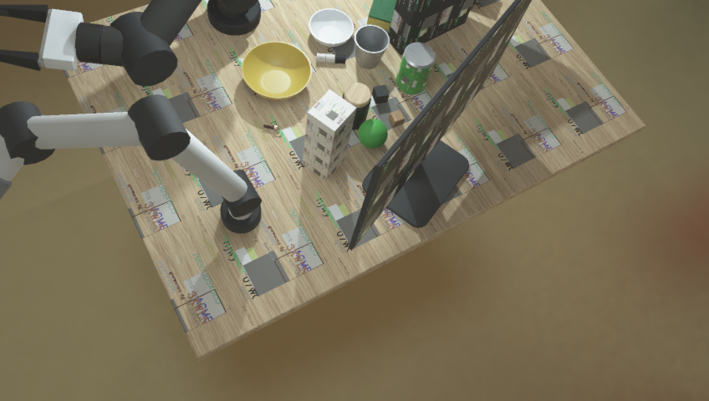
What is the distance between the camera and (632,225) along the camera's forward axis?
212.1cm

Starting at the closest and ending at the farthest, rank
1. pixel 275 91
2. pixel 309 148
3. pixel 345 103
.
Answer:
pixel 345 103 < pixel 309 148 < pixel 275 91

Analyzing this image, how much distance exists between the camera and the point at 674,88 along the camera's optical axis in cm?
241.5

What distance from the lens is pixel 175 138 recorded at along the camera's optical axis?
83.4 cm

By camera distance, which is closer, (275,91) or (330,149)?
(330,149)

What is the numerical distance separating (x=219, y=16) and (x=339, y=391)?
1078 millimetres

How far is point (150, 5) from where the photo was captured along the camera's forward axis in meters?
1.165

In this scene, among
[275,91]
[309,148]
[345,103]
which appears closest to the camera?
[345,103]

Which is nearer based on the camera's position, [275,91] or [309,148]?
[309,148]

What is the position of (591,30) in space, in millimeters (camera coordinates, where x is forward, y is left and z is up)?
(2492, -974, 699)

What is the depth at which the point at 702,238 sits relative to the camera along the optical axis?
84.01 inches

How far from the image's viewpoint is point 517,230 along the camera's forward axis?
2057 millimetres

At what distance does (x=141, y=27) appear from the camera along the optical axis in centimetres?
115.0

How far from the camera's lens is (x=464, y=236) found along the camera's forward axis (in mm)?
2021

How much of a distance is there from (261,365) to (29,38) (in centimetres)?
142.1

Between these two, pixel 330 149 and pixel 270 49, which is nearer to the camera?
pixel 330 149

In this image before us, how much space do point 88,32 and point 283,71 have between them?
1.471 ft

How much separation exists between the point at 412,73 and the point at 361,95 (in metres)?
0.151

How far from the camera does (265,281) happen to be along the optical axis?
3.994 ft

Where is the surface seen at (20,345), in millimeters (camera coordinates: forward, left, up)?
(1706, 939, -408)

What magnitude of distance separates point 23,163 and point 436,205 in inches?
31.40

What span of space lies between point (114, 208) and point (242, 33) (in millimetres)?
787

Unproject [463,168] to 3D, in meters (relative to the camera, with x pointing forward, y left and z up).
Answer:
(1.377, -0.248, 0.073)
